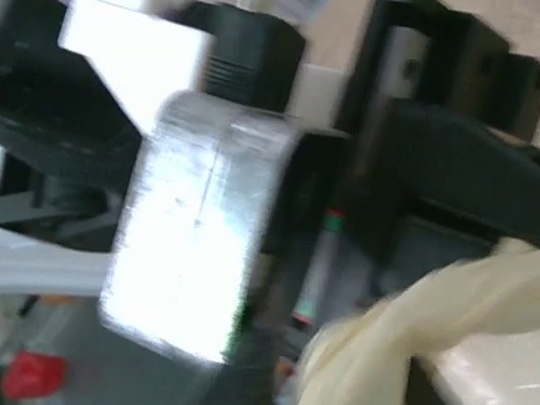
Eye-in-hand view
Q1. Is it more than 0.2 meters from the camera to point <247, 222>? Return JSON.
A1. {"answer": false}

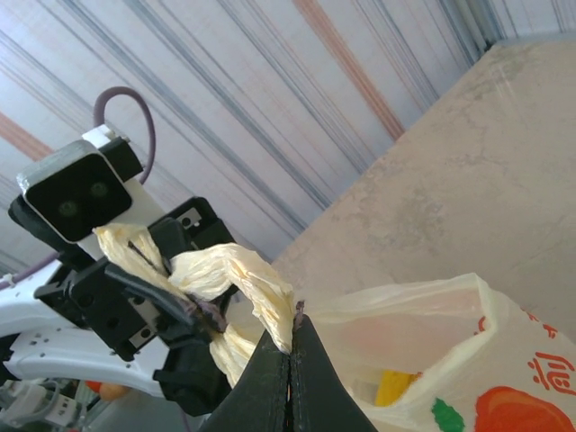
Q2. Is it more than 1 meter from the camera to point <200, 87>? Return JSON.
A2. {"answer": false}

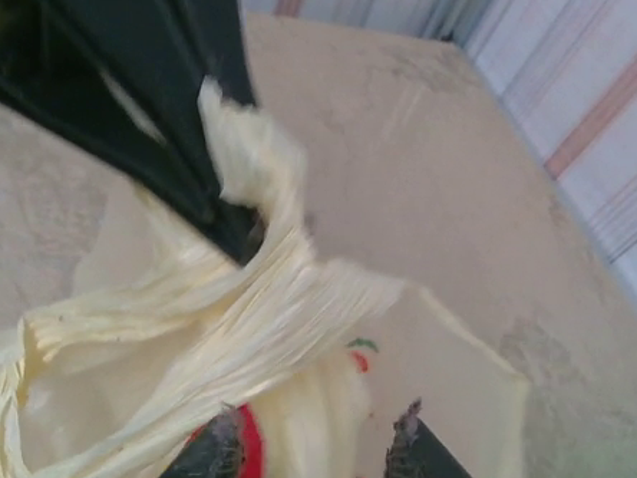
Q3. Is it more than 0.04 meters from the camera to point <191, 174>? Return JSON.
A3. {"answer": true}

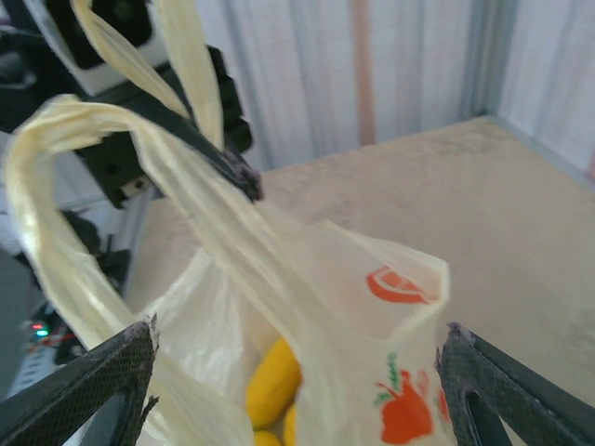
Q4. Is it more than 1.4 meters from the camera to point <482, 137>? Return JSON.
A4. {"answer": false}

